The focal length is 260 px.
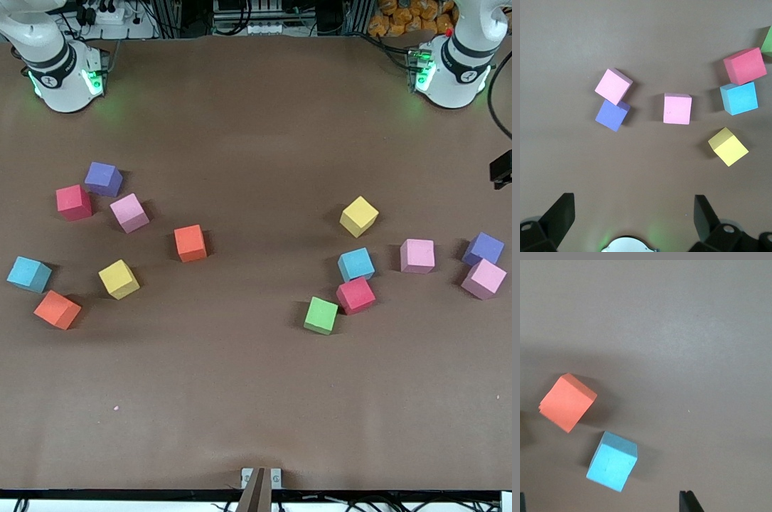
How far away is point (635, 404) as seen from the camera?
0.430 metres

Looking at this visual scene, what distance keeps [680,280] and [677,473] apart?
31.3cm

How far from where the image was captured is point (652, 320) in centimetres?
41.2

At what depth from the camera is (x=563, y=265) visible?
393mm

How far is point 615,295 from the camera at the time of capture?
0.404 metres

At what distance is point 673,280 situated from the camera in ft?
1.331

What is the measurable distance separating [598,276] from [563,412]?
21.2cm

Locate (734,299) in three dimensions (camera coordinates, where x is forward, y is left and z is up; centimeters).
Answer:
(41.5, -13.2, 13.0)

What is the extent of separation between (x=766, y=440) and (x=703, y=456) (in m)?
0.106

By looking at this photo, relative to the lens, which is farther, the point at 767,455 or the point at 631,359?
the point at 767,455

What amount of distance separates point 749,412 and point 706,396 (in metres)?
0.076

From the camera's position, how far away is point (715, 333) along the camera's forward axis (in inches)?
16.55

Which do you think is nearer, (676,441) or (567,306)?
(567,306)

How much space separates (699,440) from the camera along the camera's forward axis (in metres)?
0.444

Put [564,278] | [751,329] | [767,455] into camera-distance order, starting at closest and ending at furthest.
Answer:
[564,278]
[751,329]
[767,455]

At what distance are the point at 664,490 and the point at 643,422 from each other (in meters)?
0.129

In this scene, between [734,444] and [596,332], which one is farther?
[734,444]

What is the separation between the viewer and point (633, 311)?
16.09 inches

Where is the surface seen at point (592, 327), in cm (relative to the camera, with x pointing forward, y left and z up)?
(40.9, 8.5, 9.1)

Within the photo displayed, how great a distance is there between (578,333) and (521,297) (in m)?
0.104

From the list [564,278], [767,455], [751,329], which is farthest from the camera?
[767,455]

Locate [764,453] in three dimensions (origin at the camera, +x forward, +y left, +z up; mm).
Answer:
(453, -198, -114)

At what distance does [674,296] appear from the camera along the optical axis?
40.9 cm
